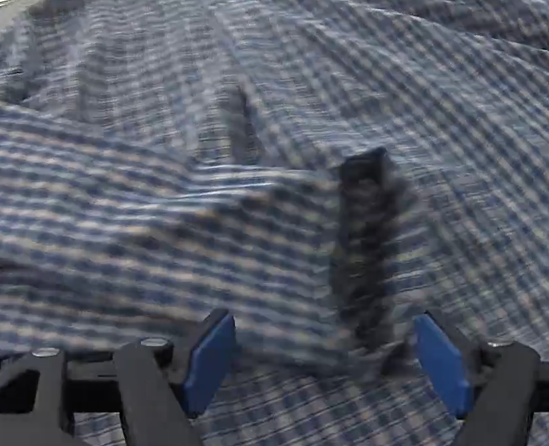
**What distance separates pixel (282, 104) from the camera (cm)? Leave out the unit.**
29.1

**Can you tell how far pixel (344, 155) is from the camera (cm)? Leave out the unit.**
26.6

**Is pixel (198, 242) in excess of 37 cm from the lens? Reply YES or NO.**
NO.

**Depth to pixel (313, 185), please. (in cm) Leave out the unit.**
25.3

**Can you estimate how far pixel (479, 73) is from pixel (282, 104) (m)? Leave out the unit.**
0.151

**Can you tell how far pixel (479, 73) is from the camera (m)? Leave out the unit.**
0.323

